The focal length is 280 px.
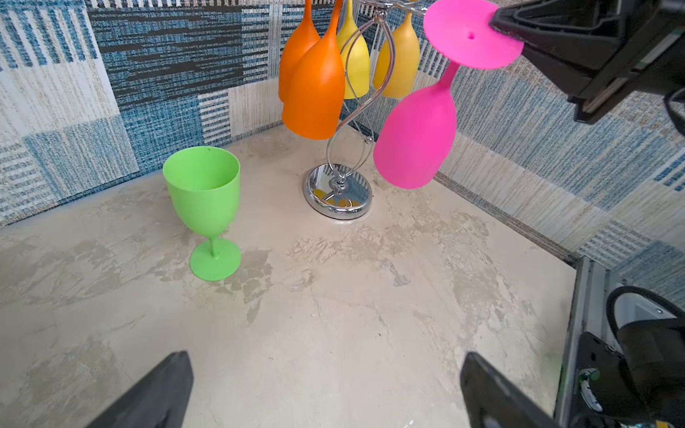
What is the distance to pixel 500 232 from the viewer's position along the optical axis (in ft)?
2.109

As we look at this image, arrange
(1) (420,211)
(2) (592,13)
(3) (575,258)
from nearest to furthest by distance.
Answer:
(2) (592,13), (1) (420,211), (3) (575,258)

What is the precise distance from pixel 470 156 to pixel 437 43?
0.557 meters

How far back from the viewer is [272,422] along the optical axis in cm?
31.5

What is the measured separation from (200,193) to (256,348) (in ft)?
0.658

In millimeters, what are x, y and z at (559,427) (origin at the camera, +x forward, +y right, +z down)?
(67, 49, 45)

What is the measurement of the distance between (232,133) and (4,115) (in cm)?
36.9

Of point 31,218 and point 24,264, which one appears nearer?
point 24,264

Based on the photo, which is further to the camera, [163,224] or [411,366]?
[163,224]

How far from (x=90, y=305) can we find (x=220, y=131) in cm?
41.0

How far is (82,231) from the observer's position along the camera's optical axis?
0.407 m

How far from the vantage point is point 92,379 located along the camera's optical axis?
297mm

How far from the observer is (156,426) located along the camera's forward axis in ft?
0.258

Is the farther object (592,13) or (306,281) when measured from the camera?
(306,281)

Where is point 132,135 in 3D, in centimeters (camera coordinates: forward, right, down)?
(48.5, -38.4, -13.5)

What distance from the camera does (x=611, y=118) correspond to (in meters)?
0.526

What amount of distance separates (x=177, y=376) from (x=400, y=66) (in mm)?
527

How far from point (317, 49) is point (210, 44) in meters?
0.301

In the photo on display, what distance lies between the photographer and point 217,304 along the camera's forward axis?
0.385 metres

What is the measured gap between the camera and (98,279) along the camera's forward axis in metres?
0.368

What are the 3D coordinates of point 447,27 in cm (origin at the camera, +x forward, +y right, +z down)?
(21.6, 7.9, -13.3)

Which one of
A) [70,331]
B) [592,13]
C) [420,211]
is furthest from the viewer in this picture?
[420,211]

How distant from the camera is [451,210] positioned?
2.155ft
